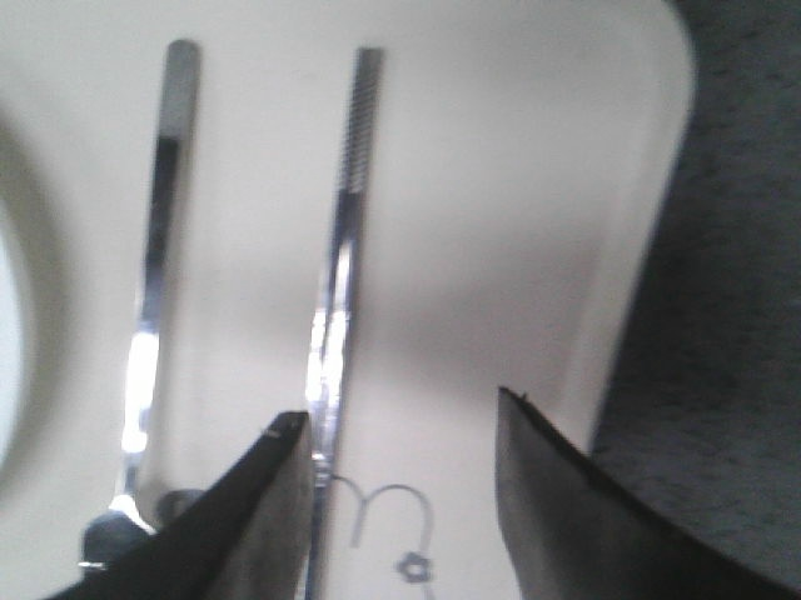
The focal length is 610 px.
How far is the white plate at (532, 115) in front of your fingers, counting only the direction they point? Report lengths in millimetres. Around 90 mm.
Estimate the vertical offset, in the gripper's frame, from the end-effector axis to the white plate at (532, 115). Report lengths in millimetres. Up 54 mm.
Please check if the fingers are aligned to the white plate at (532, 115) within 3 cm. No.
